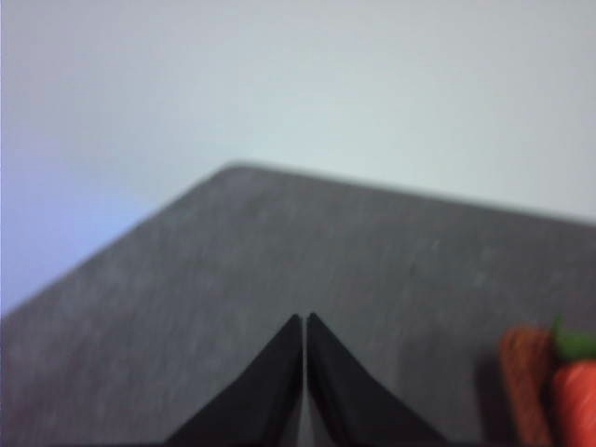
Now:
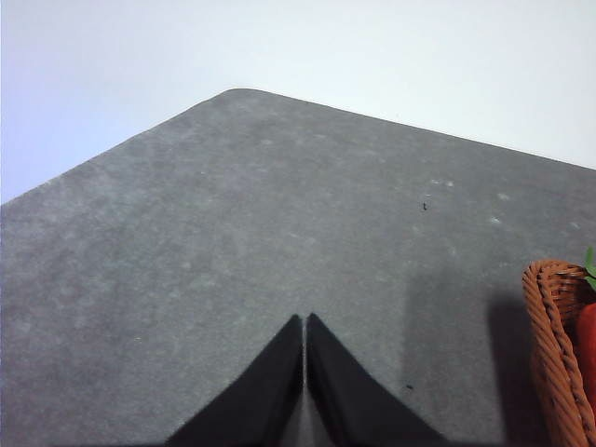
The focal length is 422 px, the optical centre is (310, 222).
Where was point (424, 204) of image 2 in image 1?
[411, 268]
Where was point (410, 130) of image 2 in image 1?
[395, 194]
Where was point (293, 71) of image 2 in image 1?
[284, 147]
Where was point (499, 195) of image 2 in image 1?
[482, 253]
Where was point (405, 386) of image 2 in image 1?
out of view
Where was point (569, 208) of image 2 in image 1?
[549, 260]
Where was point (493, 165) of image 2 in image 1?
[475, 222]
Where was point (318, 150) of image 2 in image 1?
[311, 220]
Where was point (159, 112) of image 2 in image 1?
[161, 190]
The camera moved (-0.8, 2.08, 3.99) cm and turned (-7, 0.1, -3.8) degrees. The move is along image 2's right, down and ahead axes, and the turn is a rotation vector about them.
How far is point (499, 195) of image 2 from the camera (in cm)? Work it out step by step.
Match in image 1: (482, 253)
Lens distortion: small
Corrected for the turn = (482, 253) rotated by (7, -0.1, 3.8) degrees = (480, 213)
Parallax in x = 480 - 499 = -19 px
Pixels from centre = 480 - 310 = 170 px
Depth = (focal length * move right - pixels from centre * move ahead) / parallax = (422 * (-0.8) - 170 * 3.99) / (-19) = (-337.6 - 678.3) / (-19) = -1015.9 / (-19) = 53.5 cm
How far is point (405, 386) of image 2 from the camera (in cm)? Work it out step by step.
Match in image 1: out of view, so can't triangulate
Depth ≈ 27.0 cm
